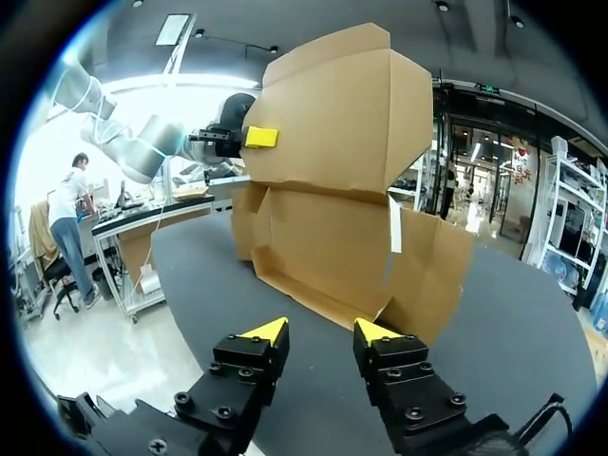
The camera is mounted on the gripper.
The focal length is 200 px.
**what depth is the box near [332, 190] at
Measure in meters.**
Roughly 0.187 meters from the viewpoint.

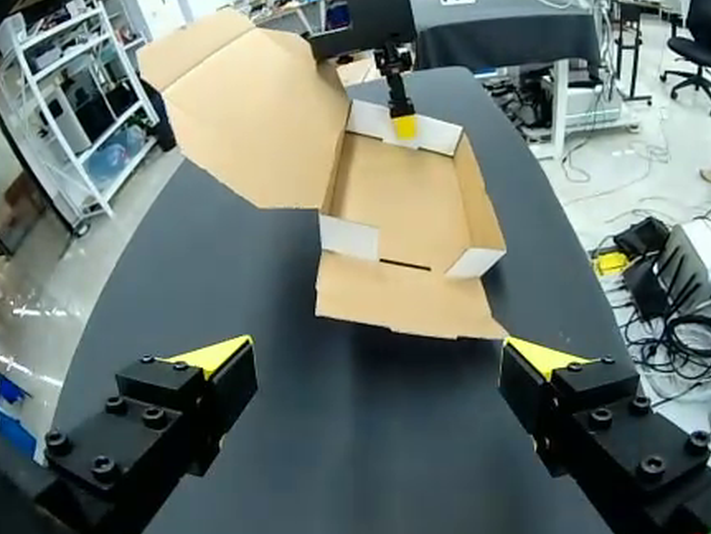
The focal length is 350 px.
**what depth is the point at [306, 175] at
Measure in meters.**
Roughly 0.246 meters from the viewpoint.

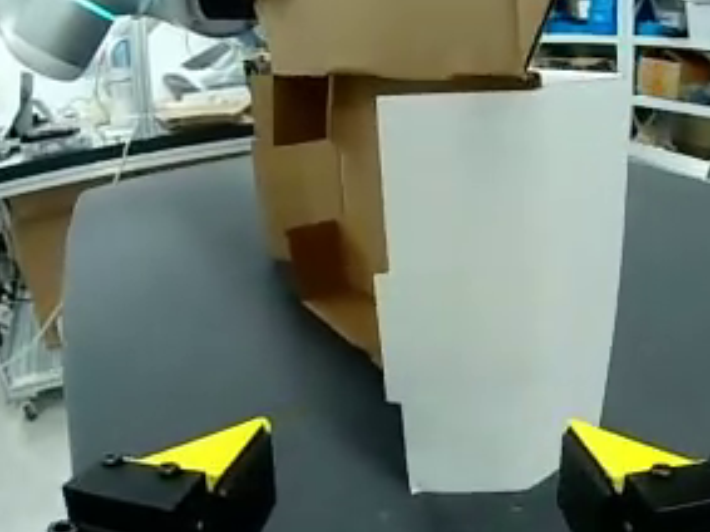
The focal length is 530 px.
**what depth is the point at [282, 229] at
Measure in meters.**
Roughly 0.370 meters from the viewpoint.

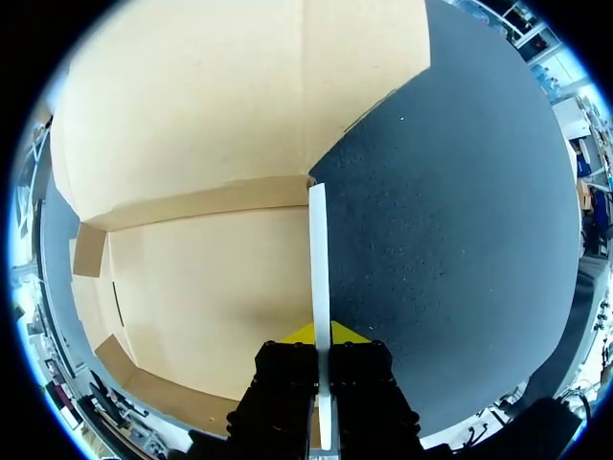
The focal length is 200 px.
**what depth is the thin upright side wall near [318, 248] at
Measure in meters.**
Roughly 0.065 meters from the viewpoint.

